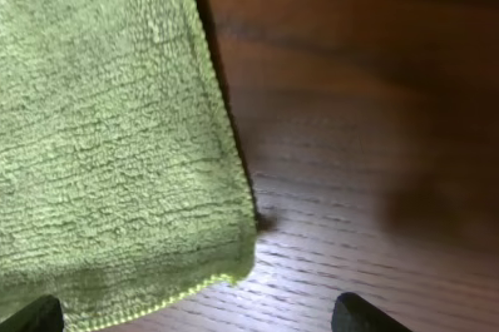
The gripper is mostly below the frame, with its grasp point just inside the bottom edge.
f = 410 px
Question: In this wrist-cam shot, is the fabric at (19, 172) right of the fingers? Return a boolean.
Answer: False

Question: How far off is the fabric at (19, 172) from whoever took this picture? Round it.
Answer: Its depth is about 6 in.

